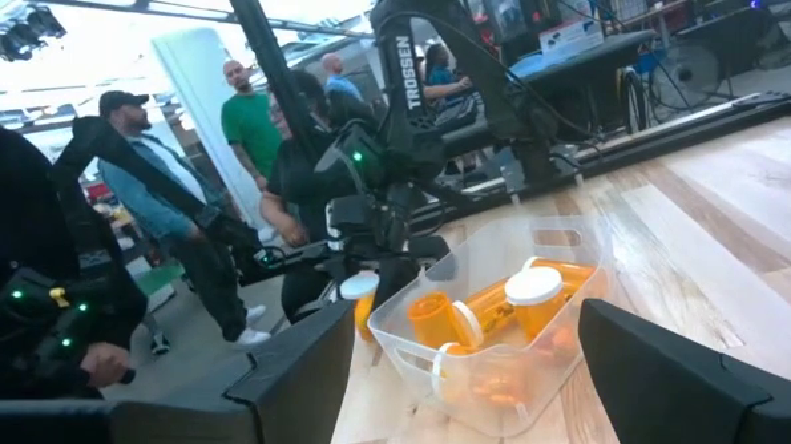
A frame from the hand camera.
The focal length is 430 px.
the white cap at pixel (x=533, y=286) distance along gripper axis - 224 mm.
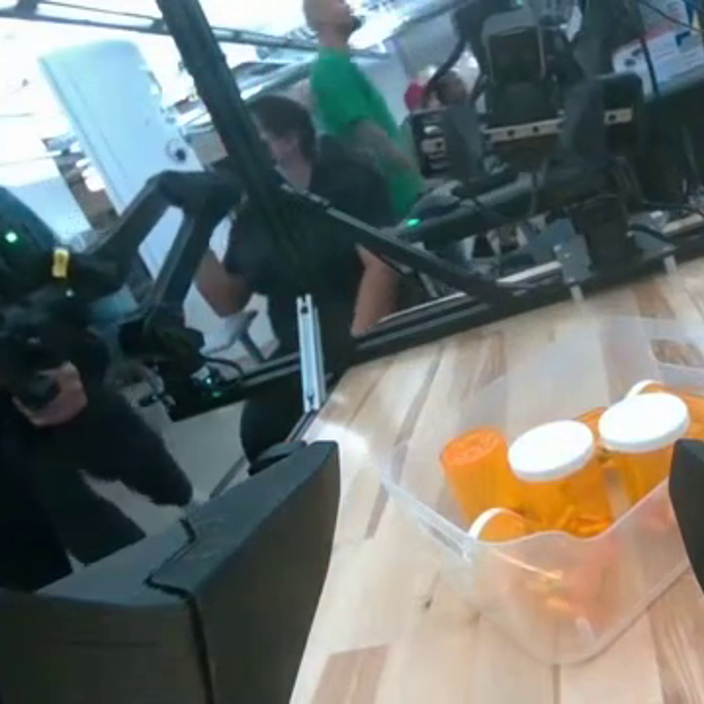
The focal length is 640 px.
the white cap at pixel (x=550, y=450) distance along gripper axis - 187 mm.
